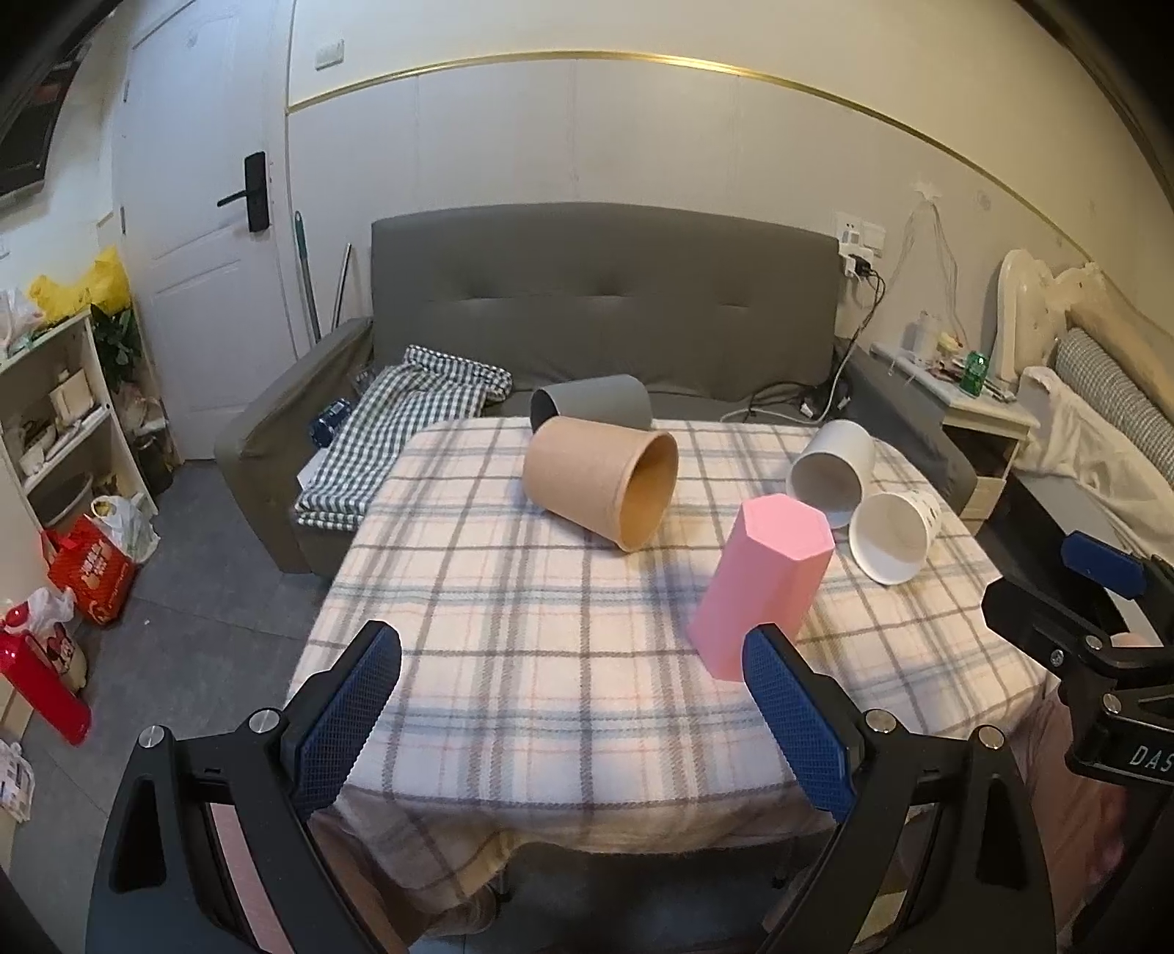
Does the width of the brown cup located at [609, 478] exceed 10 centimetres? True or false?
False.
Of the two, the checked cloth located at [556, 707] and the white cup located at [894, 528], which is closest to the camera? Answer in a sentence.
Of the white cup located at [894, 528] and the checked cloth located at [556, 707], the one nearer the lens is the checked cloth.
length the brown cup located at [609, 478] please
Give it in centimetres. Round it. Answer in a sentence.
The estimated length of the brown cup located at [609, 478] is 12 centimetres.
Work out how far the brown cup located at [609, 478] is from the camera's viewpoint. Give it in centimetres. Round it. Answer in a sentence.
The brown cup located at [609, 478] sits 28 centimetres from the camera.
